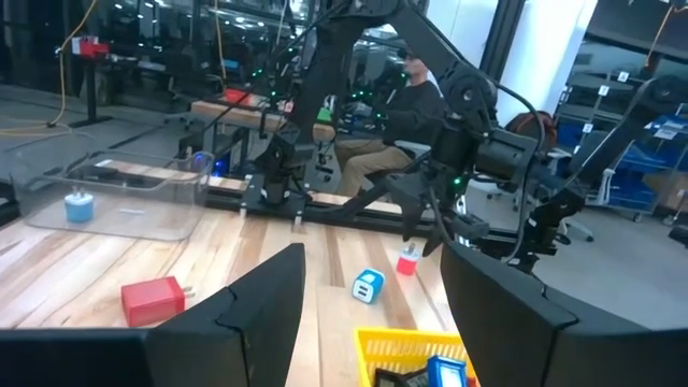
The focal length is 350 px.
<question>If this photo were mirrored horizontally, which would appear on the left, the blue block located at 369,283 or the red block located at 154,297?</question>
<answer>the blue block</answer>
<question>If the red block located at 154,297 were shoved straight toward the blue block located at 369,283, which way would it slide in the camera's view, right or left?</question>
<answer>right</answer>
